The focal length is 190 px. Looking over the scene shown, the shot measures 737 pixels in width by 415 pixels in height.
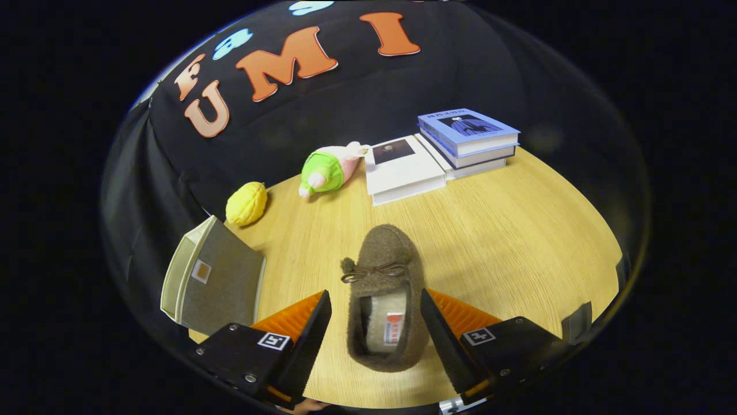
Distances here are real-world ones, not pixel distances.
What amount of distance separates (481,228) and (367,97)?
0.63 meters

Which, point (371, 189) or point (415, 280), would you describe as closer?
point (415, 280)

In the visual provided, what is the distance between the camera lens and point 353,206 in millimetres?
413

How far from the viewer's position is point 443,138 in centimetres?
34.8

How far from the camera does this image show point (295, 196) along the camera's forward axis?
0.56m

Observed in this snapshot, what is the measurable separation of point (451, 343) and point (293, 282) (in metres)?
0.31

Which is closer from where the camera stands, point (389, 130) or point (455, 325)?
point (455, 325)

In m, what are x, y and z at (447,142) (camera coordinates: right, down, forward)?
(0.148, -0.168, 0.334)

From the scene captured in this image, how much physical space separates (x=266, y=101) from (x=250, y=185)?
1.292 feet

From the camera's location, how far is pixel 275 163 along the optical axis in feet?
2.39

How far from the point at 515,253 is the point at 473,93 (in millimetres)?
725

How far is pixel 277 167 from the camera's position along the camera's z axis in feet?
2.43

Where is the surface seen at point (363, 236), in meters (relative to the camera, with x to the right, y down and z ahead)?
(-0.019, 0.043, 0.336)

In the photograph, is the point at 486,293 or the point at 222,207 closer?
the point at 486,293

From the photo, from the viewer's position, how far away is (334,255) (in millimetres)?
325

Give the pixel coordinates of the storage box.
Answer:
(215, 282)

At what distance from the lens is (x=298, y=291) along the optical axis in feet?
0.94

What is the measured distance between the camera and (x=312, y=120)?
1.996ft

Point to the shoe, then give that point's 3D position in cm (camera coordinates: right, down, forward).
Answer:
(384, 282), at (1.1, 7.8, 18.1)
